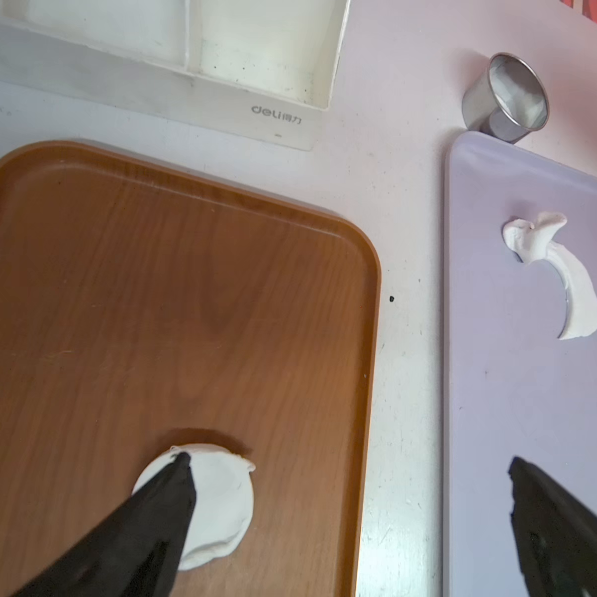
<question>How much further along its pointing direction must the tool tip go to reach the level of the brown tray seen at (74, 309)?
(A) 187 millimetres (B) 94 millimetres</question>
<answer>(B) 94 millimetres</answer>
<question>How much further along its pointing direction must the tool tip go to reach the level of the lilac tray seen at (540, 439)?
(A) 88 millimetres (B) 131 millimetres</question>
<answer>(B) 131 millimetres</answer>
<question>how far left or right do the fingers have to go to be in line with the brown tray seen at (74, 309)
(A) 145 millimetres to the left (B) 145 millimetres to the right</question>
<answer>(A) 145 millimetres to the left</answer>
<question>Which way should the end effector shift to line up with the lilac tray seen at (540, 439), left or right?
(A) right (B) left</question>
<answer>(A) right</answer>
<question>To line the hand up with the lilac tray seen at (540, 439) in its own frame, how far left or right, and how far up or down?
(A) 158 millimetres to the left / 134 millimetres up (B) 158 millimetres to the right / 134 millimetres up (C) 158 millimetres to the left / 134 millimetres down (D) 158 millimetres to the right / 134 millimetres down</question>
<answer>(D) 158 millimetres to the right / 134 millimetres down</answer>
